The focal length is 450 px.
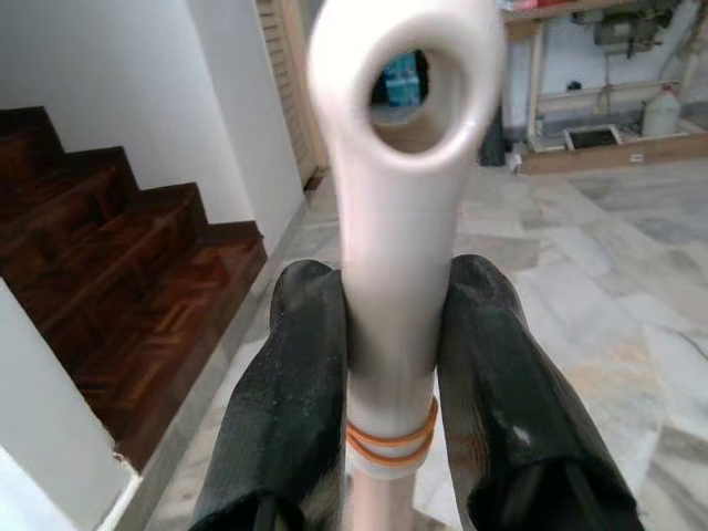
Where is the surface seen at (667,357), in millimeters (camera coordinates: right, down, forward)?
(697, 211, 1014)

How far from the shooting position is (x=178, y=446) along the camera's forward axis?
0.981 m

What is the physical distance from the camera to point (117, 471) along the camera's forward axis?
2.685 ft

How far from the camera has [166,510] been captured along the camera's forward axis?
34.78 inches

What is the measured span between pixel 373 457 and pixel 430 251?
5.7 centimetres

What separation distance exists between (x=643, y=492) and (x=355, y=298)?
3.143 ft

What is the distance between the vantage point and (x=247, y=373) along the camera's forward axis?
0.069 m

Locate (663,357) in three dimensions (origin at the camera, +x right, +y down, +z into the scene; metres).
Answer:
(0.688, 0.211, 1.016)

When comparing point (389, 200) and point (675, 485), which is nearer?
point (389, 200)

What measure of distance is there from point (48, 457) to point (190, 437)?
35.1 cm

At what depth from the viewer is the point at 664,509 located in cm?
77.0

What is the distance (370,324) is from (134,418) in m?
0.972

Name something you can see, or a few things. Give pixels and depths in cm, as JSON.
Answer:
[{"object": "white broom handle", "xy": [393, 221], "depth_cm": 6.9}]

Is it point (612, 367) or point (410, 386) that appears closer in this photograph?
point (410, 386)

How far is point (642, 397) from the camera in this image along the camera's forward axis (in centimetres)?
93.8

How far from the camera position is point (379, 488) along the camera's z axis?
11.3 cm

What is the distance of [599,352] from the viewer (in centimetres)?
106.3

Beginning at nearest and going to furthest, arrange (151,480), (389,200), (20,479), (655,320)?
1. (389,200)
2. (20,479)
3. (151,480)
4. (655,320)
